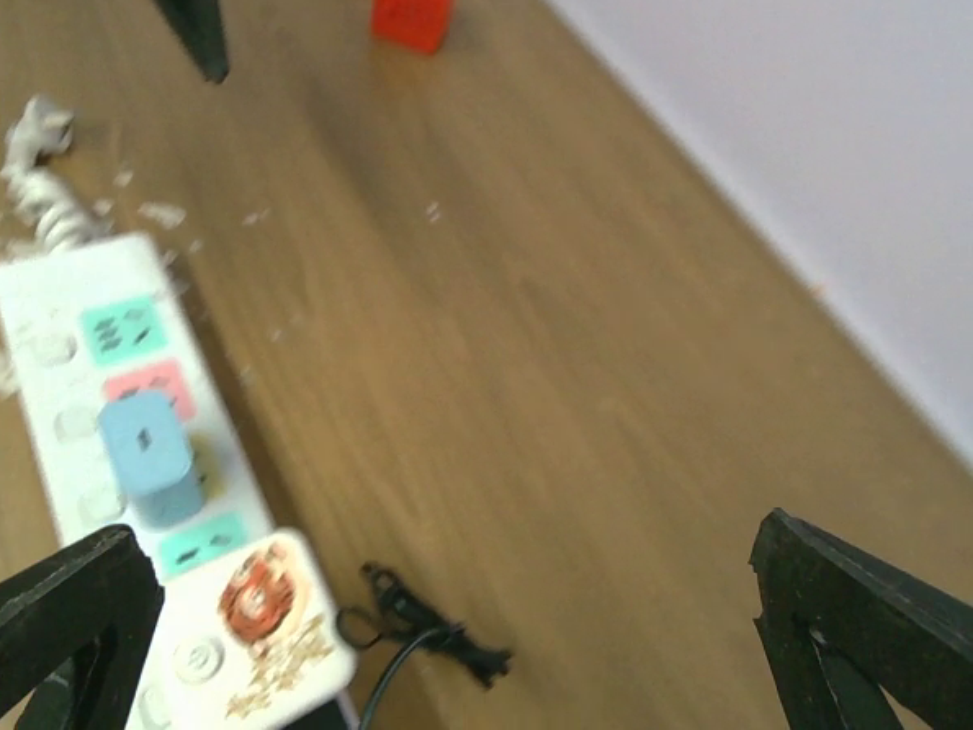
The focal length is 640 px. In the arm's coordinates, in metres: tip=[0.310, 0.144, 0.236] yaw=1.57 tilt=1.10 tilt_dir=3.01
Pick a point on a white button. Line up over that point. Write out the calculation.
White button: at (197, 660)
Where the gripper would land: (350, 684)
Offset right in the image ~ -0.047 m
Offset up in the image ~ 0.005 m
Image right, in the arm's axes = (cos(yaw), sin(yaw)) = (cos(1.57), sin(1.57)) = (0.001, 1.000)
Image up, in the arm's axes = (-sin(yaw), cos(yaw)) = (-1.000, 0.001)
Move = offset right * image right + offset up * image up = -0.047 * (0.001, 1.000) + 0.005 * (-1.000, 0.001) = (-0.005, -0.047) m
New position = tip + move = (0.310, 0.144) + (-0.005, -0.047) = (0.305, 0.097) m
Distance to move = sqrt((-0.005)**2 + (-0.047)**2) = 0.047 m
Lined up to begin with (within 0.02 m)? 0.047 >= 0.02, so no
